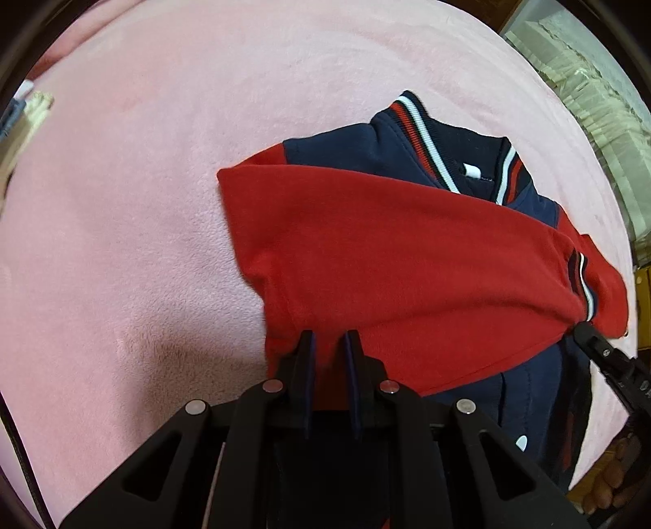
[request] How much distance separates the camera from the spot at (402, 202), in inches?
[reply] Around 6.0in
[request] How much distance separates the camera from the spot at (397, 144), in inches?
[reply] Around 6.8in
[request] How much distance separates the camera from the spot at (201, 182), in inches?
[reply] Around 6.3in
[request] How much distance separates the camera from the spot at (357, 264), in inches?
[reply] Around 5.8in
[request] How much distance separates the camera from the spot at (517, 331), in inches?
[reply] Around 6.1in
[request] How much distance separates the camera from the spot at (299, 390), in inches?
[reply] Around 3.1in
